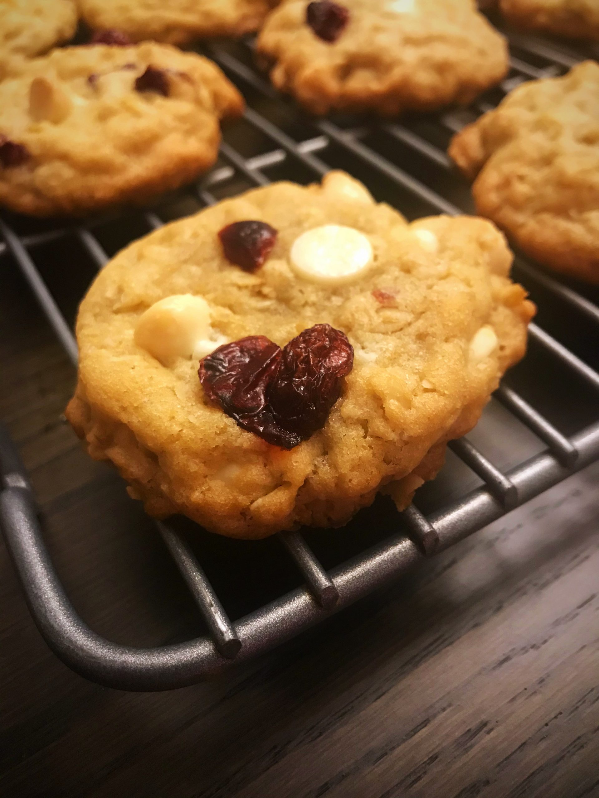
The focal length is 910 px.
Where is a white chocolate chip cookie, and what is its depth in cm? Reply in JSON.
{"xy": [220, 300], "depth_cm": 12.5}
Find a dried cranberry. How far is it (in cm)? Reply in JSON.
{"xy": [280, 383], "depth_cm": 11.1}
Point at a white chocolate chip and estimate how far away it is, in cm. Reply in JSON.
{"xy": [331, 254], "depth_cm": 12.7}
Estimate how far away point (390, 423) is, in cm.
11.1
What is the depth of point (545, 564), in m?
0.123
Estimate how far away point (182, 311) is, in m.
0.118
